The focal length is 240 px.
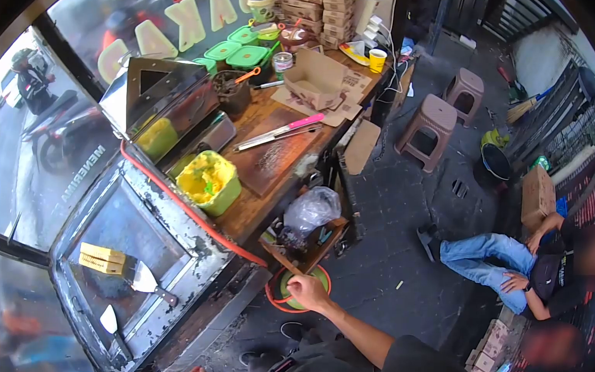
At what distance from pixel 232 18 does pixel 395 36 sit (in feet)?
2.520

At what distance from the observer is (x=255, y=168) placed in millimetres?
706

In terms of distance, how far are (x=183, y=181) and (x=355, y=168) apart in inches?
33.38

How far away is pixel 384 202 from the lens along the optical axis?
162.6 centimetres

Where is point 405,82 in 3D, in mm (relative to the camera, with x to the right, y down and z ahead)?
(749, -700, 1386)

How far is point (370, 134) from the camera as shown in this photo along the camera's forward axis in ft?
4.084

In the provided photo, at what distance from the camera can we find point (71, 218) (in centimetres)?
68.6

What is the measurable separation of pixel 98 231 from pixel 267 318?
1079mm

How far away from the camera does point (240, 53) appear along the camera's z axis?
0.866m

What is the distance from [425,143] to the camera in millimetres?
1816

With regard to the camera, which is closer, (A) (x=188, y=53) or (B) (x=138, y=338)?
(B) (x=138, y=338)

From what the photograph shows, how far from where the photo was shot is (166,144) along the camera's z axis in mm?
690

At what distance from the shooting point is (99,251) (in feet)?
1.881

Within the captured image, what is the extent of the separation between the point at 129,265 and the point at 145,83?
1.932 feet

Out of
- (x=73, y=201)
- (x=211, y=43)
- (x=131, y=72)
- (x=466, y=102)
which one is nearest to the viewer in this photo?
(x=131, y=72)

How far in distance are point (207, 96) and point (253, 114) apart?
19.4 cm

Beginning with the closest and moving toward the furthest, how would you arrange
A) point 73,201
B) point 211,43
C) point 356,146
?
point 73,201
point 211,43
point 356,146

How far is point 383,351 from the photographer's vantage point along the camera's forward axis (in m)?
0.361

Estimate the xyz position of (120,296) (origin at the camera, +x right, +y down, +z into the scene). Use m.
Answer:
(-0.586, 0.372, 0.568)

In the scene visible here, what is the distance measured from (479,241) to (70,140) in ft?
10.403

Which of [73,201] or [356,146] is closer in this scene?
[73,201]

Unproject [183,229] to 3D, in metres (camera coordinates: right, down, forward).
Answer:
(-0.343, 0.130, 0.655)

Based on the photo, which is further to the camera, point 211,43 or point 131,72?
point 211,43
